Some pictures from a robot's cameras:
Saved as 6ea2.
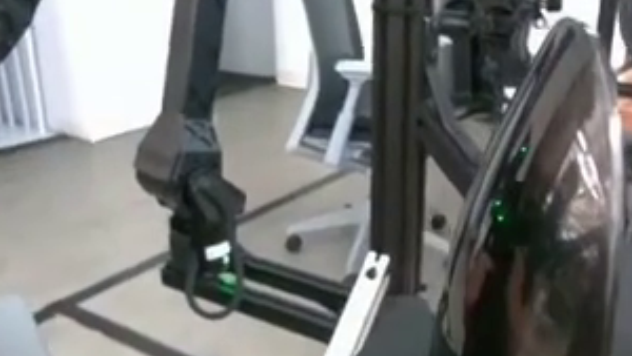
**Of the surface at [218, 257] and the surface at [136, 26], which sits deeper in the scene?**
The surface at [136, 26].

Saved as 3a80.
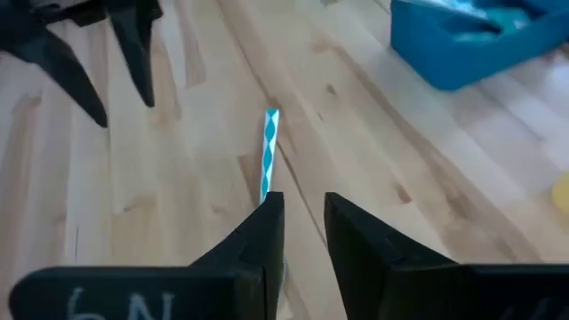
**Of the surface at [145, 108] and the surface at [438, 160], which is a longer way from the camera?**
The surface at [145, 108].

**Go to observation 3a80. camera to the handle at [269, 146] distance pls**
Approx. 300 mm.

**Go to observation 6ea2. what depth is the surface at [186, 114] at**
Approx. 644 mm.

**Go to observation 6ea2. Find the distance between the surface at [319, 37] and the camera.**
Approx. 2350 mm.

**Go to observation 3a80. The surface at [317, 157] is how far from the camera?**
Approx. 288 mm.

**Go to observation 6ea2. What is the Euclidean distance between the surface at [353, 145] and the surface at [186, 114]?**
Approx. 1776 mm.

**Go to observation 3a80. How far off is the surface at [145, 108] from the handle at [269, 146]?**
Approx. 173 mm.

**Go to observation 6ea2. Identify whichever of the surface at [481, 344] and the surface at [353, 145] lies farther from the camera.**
The surface at [353, 145].

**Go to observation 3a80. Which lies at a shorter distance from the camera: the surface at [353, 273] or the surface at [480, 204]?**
The surface at [353, 273].

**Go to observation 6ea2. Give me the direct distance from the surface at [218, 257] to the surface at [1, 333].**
Approx. 245 mm.

